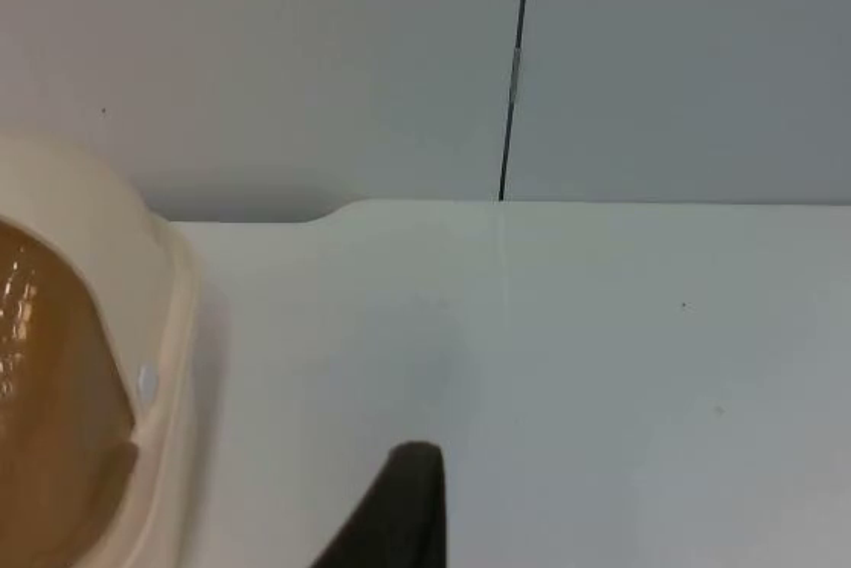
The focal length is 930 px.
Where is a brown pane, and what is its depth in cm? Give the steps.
Position in the image: (66, 416)
Edges: (68, 266), (68, 567)
Size in the image = 567 − 266 = 301 px
Physical size ≈ 12.1 cm
Distance from the camera = focal length × physical size / size in the image = 930 × 12.1 / 301 = 37.4 cm
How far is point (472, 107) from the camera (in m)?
0.681
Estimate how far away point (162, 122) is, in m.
0.676
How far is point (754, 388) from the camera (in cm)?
63.5
